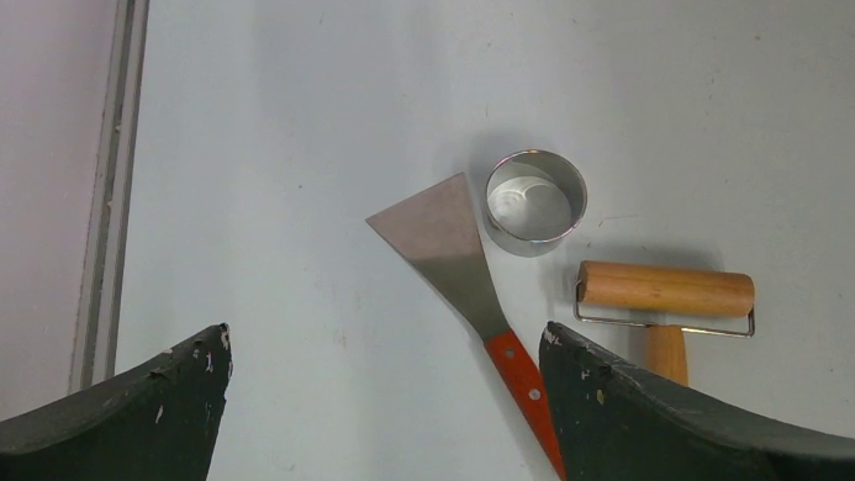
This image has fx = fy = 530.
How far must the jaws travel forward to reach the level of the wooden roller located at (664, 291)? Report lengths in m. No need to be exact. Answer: About 0.13 m.
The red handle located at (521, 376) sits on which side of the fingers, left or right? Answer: Right.
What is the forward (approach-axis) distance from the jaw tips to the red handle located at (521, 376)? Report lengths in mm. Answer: About 89 mm.
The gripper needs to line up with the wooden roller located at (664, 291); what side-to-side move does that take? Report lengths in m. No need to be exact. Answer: 0.18 m right.
